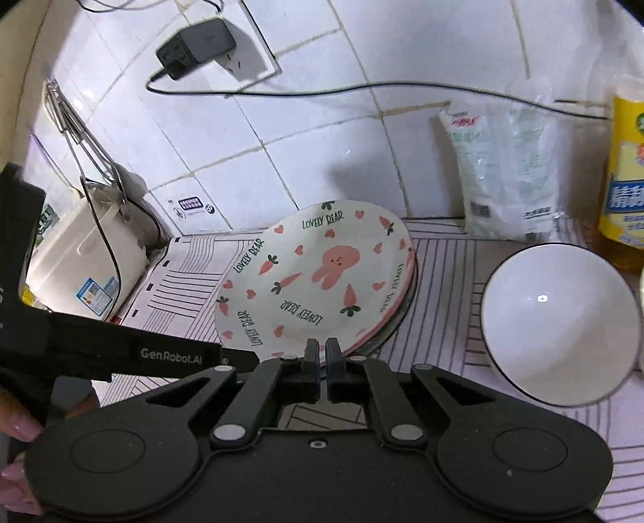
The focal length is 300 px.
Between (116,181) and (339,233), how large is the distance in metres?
0.466

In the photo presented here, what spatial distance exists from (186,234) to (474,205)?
0.523 m

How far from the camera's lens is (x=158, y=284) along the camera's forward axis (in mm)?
479

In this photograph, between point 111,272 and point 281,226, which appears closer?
point 281,226

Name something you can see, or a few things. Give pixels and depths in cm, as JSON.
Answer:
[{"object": "white bowl", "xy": [560, 322], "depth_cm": 17.0}]

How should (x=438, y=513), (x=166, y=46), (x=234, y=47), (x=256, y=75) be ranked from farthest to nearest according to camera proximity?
(x=256, y=75), (x=234, y=47), (x=166, y=46), (x=438, y=513)

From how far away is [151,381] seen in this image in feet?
1.093

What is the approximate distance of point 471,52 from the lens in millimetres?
169

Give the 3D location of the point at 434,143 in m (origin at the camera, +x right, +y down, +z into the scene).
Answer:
(0.115, -0.133, 0.255)

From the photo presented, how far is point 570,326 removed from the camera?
0.551 ft

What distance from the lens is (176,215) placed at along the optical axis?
0.523 m

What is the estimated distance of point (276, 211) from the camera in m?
0.423

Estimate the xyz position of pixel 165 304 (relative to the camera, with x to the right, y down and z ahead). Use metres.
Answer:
(-0.242, 0.041, 0.431)

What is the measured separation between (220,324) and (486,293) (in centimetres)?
22.8

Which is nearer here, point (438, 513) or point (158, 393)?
point (438, 513)

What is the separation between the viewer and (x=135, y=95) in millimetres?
311

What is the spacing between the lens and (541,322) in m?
0.174

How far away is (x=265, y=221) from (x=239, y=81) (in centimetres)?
22.2
